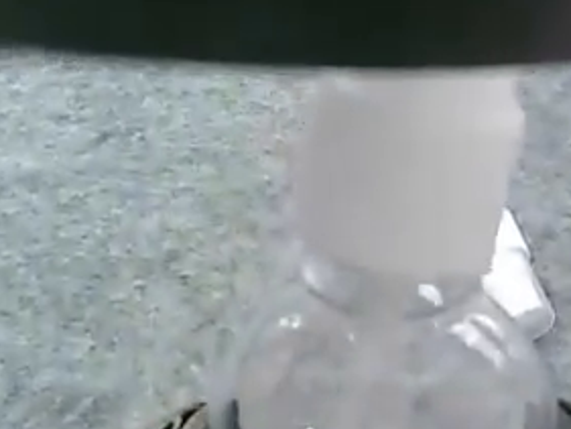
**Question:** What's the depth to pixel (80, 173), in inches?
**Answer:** 14.5 in, roughly.

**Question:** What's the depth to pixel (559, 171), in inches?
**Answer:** 15.3 in, roughly.

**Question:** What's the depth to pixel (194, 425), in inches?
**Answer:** 4.8 in, roughly.

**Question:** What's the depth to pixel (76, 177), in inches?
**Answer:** 14.4 in, roughly.

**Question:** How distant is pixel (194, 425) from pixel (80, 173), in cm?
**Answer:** Around 25.7 cm, point to point.

